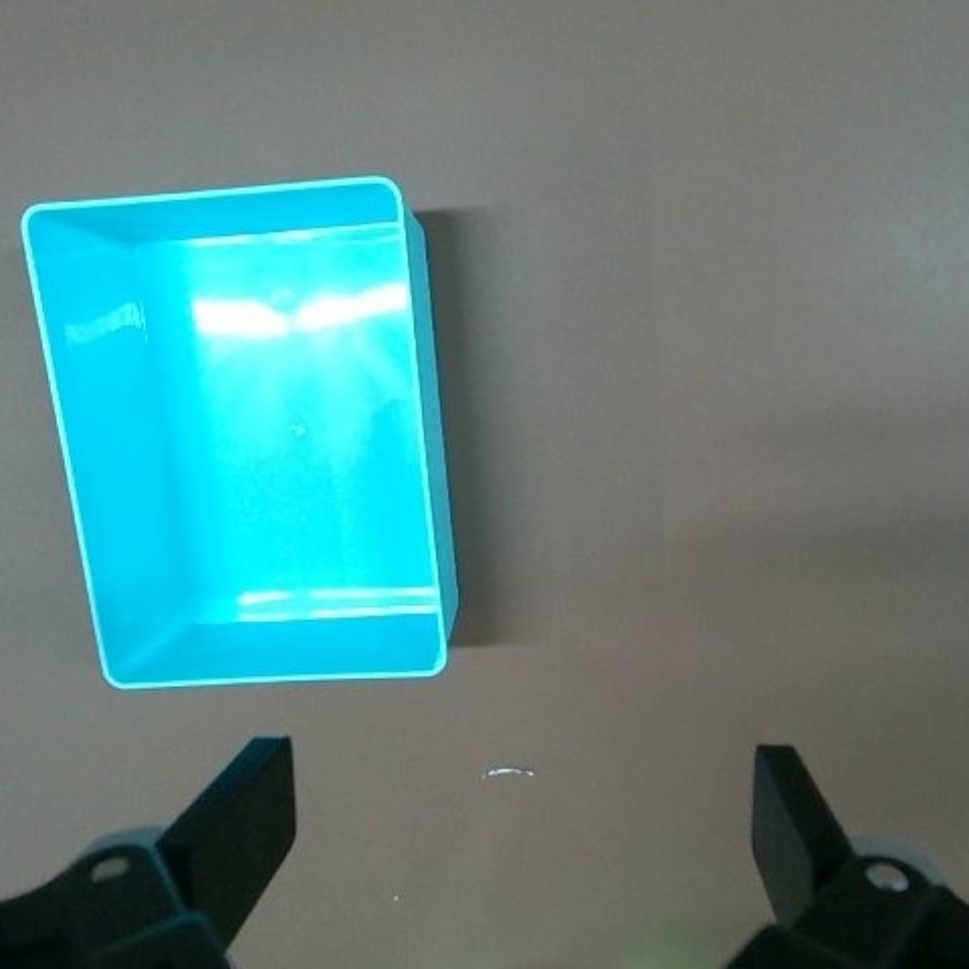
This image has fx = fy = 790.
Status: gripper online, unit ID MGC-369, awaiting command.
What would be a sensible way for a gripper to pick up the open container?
Pinch one wall at the rim
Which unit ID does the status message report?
The unit ID is MGC-369.
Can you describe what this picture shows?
An empty bright blue plastic bin sits on a plain grey-brown surface, with two black gripper fingers at the bottom corners.
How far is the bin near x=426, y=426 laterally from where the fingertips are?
Left 89 millimetres
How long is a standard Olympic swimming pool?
A standard Olympic swimming pool is 50 metres long.
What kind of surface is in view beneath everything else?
A plain, smooth grey-brown surface
